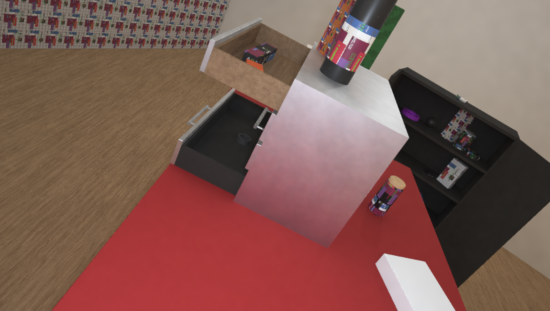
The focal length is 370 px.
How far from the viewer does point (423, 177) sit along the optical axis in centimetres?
218.0

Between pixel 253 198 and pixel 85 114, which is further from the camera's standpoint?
pixel 85 114

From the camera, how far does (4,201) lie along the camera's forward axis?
1669 millimetres

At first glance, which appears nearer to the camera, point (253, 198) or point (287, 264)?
point (287, 264)

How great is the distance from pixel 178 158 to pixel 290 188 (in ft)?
1.016

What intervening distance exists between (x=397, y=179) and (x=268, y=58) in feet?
1.894

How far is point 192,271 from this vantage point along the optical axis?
74.7 centimetres

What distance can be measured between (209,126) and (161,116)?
1.808 m

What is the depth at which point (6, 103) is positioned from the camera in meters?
2.200

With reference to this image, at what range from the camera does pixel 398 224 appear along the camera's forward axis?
4.184 feet

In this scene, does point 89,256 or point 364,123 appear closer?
point 364,123

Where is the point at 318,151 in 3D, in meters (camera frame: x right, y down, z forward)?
(0.105, -0.010, 0.877)

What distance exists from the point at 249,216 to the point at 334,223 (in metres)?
0.225

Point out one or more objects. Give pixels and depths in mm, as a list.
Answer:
- jar [386,195]: 1212 mm
- box [260,54]: 1043 mm

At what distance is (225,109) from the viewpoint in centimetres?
132.5

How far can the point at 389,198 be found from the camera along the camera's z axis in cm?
121.2

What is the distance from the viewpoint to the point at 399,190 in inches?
47.19

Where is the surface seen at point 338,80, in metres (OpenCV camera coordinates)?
(0.165, -0.194, 0.948)
